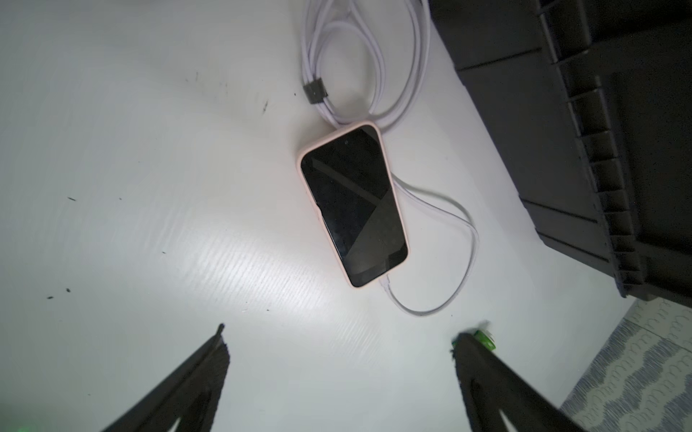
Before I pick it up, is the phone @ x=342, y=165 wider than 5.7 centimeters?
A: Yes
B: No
A
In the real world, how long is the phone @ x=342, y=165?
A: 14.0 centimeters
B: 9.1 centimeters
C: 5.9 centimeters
A
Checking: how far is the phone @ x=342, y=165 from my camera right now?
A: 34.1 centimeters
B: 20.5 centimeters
B
